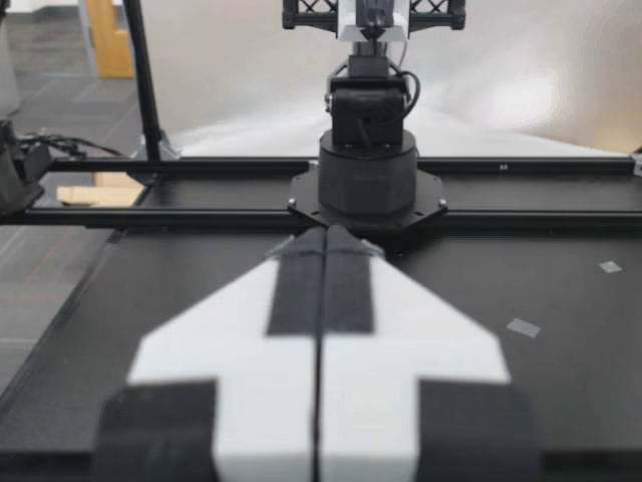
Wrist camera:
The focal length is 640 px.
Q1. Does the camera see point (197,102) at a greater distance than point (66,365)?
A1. yes

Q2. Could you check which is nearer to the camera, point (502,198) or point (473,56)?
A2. point (502,198)

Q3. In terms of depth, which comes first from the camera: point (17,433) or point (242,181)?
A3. point (17,433)

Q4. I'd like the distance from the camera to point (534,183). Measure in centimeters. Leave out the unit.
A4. 91.4

